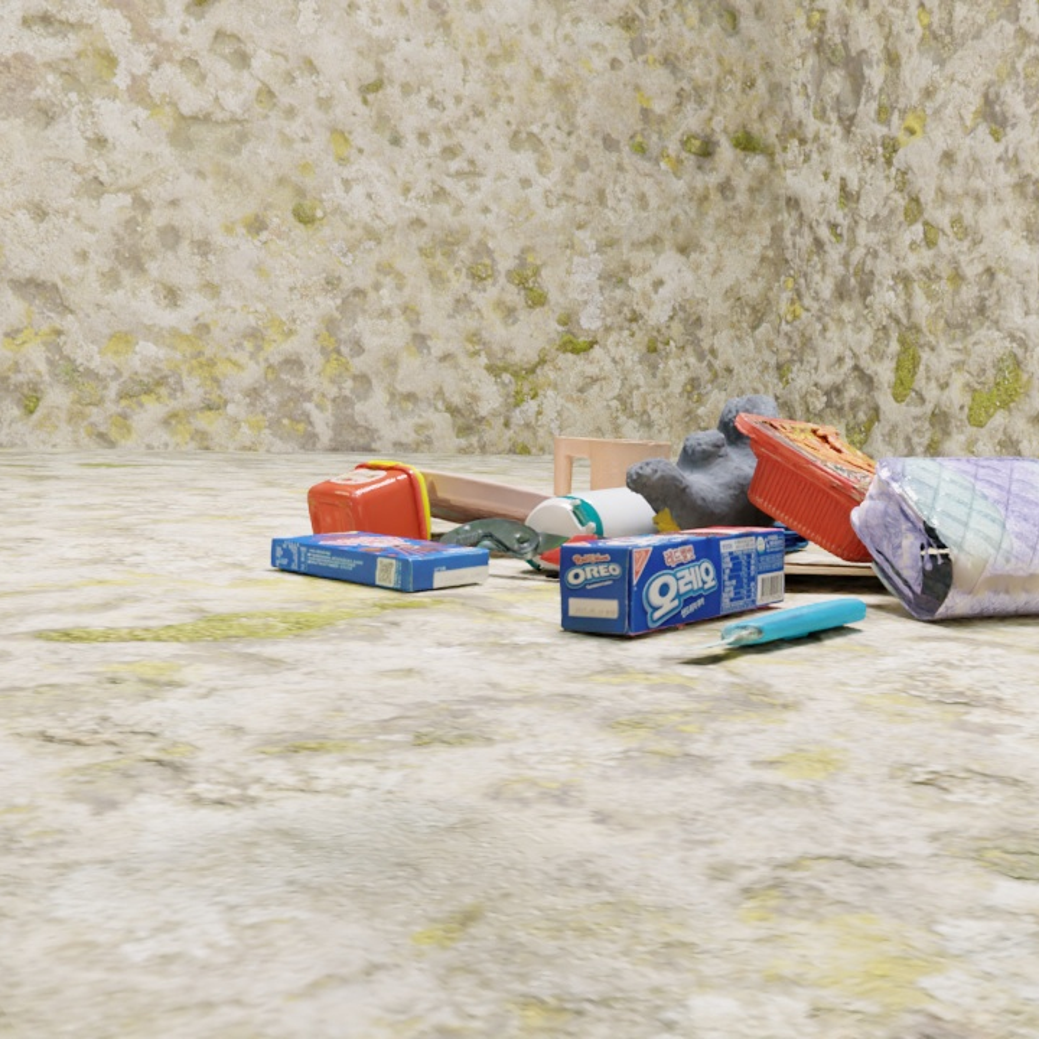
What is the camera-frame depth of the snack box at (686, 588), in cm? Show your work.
Edges: (561, 592), (783, 571)
Actual size across the view ≈ 14.8 cm
Size in the image = √((783 - 561)² + (592 - 571)²) = 223 px
Focal length ≈ 1320 px
Depth = focal length · actual size / size in the image = 1320 · 14.8 / 223 = 87.6 cm
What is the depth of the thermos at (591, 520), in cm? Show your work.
Edges: (531, 558), (655, 513)
Actual size across the view ≈ 11.6 cm
Size in the image = √((655 - 531)² + (558 - 513)²) = 132 px
Depth = focal length · actual size / size in the image = 1320 · 11.6 / 132 = 116.0 cm
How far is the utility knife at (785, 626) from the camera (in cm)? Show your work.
Edges: (721, 638), (865, 608)
Actual size across the view ≈ 8.9 cm
Size in the image = √((865 - 721)² + (638 - 608)²) = 147 px
Depth = focal length · actual size / size in the image = 1320 · 8.9 / 147 = 79.9 cm
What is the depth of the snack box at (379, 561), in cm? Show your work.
Edges: (271, 545), (488, 575)
Actual size across the view ≈ 16.9 cm
Size in the image = √((488 - 271)² + (575 - 545)²) = 219 px
Depth = focal length · actual size / size in the image = 1320 · 16.9 / 219 = 101.9 cm
